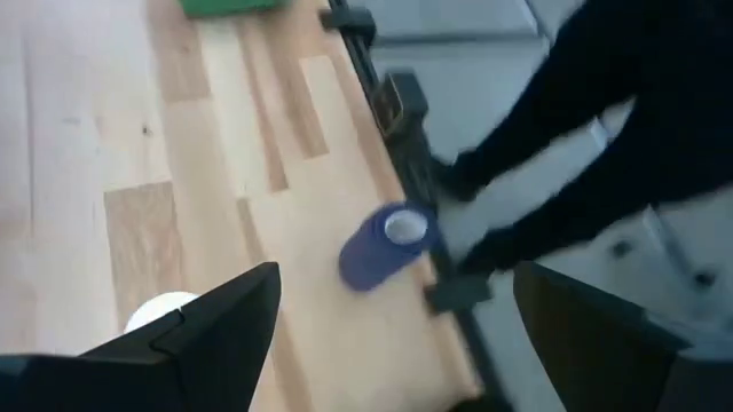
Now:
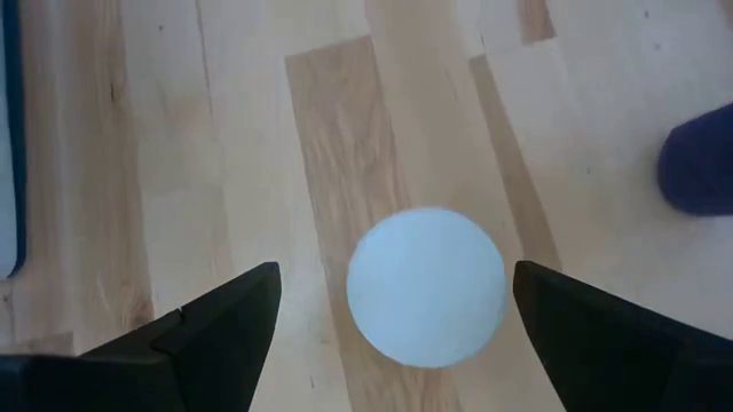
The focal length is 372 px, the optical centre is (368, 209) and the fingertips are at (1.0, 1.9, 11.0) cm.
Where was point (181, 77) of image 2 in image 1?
[7, 202]
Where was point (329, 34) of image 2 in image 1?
[139, 178]
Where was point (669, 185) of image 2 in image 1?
[347, 276]
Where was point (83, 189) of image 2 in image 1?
out of view
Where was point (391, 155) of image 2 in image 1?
[179, 261]
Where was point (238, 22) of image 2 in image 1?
[66, 164]
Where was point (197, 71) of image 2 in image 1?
[23, 198]
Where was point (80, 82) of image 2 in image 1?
out of view
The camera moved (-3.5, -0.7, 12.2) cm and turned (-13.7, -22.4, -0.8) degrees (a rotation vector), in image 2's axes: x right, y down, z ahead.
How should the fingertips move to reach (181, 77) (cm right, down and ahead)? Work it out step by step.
Same point in image 1: (7, 202)
Lens distortion: small
Corrected for the turn = (7, 202) rotated by (13.7, 22.4, 0.8) degrees = (214, 119)
Shift in y = 119 - 77 = 42 px
Pixels from centre = 119 - 209 = -90 px
Depth = (focal length * move down - pixels from centre * move ahead) / shift = (372 * (-0.7) - (-90) * 12.2) / 42 = (-260.4 - (-1098)) / 42 = 837.6 / 42 = 19.9 cm
Right of the camera ~ -10.1 cm
Down from the camera ~ -7.2 cm
From the fingertips = (right, down, depth) - fingertips = (-10.1, -7.2, 19.9) - (1.0, 1.9, 11.0) = (-11.1, -9.1, 8.9) cm
Between the fingers? no
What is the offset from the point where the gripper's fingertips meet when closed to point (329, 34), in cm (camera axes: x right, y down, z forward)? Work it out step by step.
Same point in image 1: (139, 178)
Lens distortion: small
Corrected for the turn = (139, 178) rotated by (13.7, 22.4, 0.8) degrees = (303, 93)
Shift in y = 93 - 34 = 59 px
Pixels from centre = 93 - 209 = -116 px
Depth = (focal length * move down - pixels from centre * move ahead) / shift = (372 * (-0.7) - (-116) * 12.2) / 59 = (-260.4 - (-1415.2)) / 59 = 1154.8 / 59 = 19.6 cm
Right of the camera = (x - centre x) * depth / focal length = (329 - 368) * 19.6 / 372 = -2.1 cm
Down from the camera = (y - centre y) * depth / focal length = (34 - 209) * 19.6 / 372 = -9.2 cm
From the fingertips = (right, down, depth) - fingertips = (-2.1, -9.2, 19.6) - (1.0, 1.9, 11.0) = (-3.1, -11.1, 8.6) cm
Between the fingers? no
